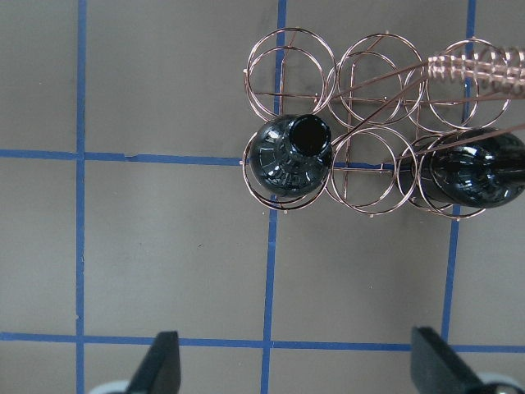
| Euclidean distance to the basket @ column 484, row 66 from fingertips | 6 in |
